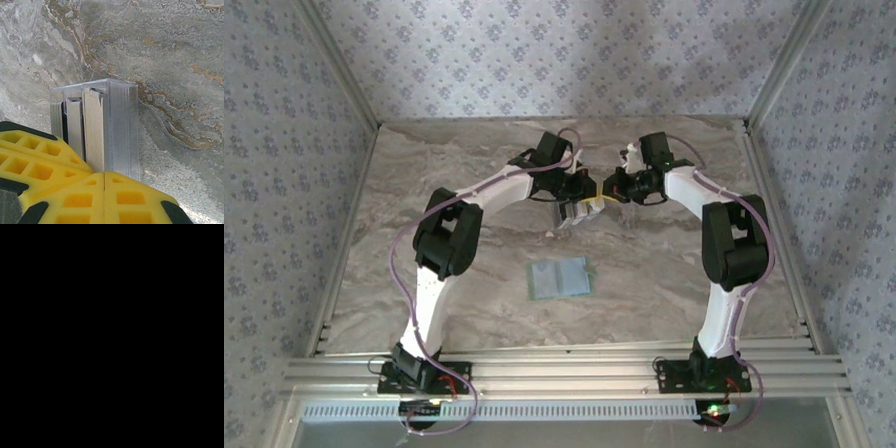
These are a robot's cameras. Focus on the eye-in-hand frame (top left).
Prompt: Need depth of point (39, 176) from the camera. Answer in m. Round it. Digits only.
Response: 0.09

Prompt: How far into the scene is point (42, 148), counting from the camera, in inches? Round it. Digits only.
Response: 4

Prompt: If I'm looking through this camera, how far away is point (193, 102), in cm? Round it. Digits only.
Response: 14

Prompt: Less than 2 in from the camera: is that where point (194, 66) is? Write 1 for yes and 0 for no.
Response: 0

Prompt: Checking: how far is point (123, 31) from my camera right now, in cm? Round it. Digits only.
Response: 18

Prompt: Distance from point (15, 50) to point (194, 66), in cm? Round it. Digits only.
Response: 32

